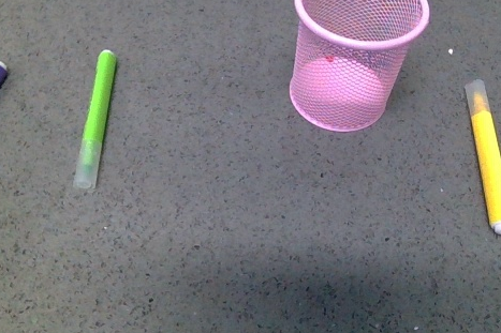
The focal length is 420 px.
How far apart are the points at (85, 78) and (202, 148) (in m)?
0.13
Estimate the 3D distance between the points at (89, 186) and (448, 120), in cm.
28.9
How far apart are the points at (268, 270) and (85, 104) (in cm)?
20.0
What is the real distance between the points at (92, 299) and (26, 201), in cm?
9.1
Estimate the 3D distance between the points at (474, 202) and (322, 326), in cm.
14.3
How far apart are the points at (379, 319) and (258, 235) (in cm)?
8.9
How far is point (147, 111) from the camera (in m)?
0.35
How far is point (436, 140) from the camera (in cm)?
33.2
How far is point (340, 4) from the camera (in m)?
0.34
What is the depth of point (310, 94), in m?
0.33
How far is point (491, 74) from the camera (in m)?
0.38
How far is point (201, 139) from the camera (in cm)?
33.0
